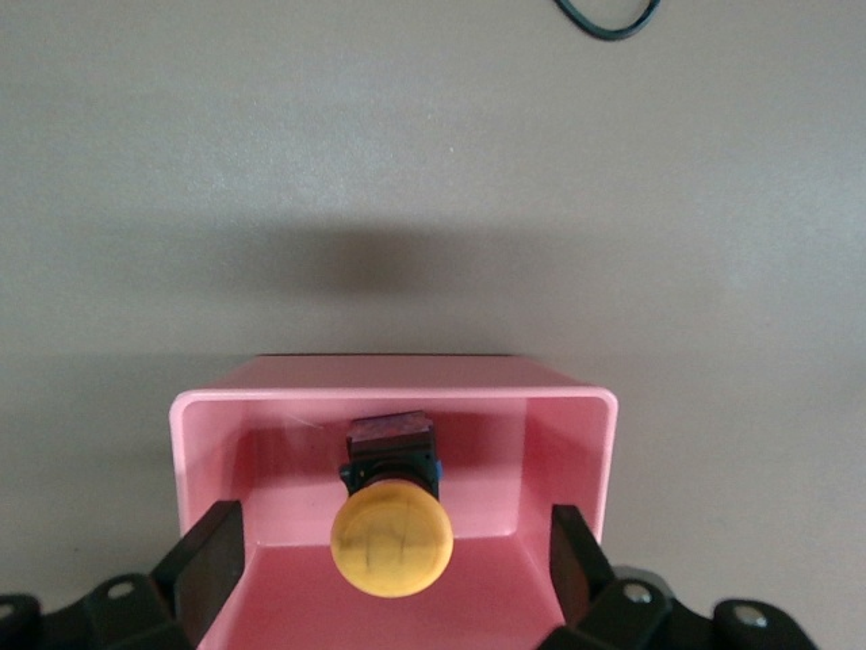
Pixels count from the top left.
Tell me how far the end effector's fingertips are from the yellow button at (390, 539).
0.8 centimeters
